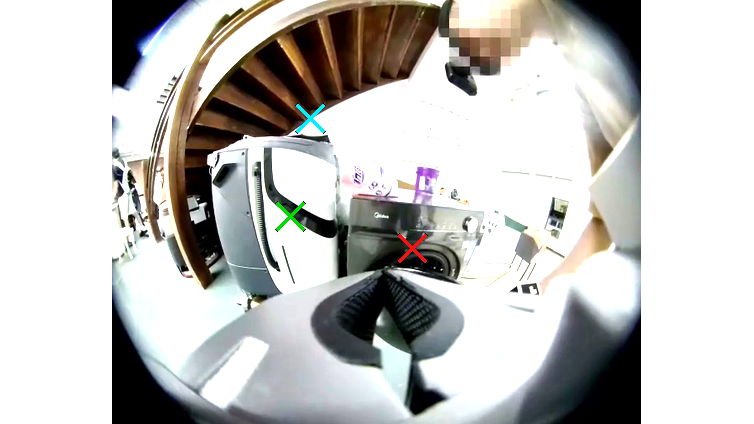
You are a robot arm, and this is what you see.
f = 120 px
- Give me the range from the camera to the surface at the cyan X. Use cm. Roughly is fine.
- 132 cm
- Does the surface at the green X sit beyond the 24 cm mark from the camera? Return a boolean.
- true
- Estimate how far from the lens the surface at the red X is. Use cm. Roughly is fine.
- 44 cm
